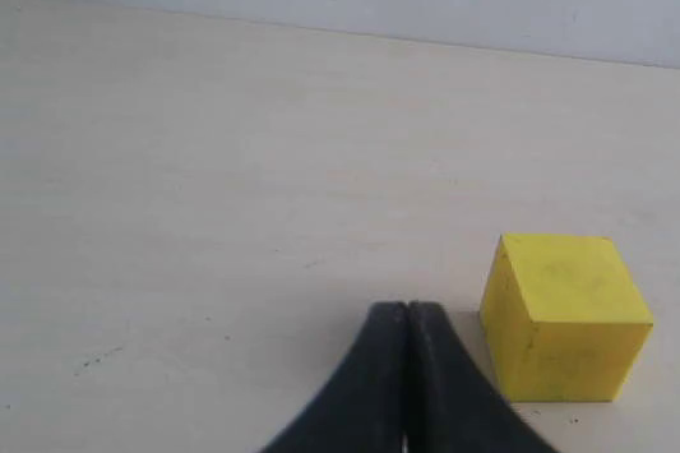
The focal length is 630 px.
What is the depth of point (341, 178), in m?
0.439
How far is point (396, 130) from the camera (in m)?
0.499
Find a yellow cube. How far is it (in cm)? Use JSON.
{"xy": [565, 318], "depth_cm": 27.9}
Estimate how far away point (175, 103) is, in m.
0.492
